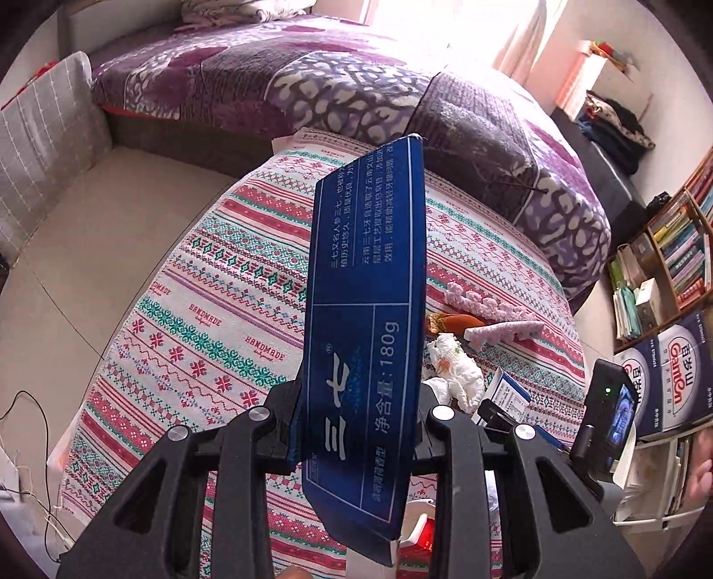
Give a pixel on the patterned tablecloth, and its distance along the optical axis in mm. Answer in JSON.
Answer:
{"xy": [201, 290], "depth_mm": 256}

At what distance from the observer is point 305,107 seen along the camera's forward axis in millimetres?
431

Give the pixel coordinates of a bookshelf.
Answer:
(669,258)

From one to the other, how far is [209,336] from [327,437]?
0.667 ft

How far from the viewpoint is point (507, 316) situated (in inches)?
12.01

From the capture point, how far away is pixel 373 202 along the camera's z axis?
7.9cm

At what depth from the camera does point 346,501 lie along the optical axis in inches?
2.92

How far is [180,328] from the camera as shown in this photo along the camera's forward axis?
9.24 inches

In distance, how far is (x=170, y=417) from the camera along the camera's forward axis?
0.641 feet

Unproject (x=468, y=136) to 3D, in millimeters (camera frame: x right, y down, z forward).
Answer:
(206, -280, 395)

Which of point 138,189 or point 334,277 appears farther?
point 138,189

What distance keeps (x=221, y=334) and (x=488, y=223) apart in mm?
409

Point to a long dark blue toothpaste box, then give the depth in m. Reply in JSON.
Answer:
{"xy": [366, 303], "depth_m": 0.078}

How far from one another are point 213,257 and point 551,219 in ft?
1.88

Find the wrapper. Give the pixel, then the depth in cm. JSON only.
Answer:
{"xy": [455, 370], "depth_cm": 24.0}

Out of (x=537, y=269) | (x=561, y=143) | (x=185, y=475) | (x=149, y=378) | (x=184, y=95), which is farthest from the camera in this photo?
(x=561, y=143)

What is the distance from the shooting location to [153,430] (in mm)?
184

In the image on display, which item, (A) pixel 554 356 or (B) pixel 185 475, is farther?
(A) pixel 554 356

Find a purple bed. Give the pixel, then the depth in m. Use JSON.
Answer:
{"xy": [312, 80], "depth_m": 0.400}

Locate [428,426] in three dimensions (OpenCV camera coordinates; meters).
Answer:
(0.024, 0.040, 0.076)

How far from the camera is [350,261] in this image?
83 mm

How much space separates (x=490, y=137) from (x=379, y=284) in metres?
0.50
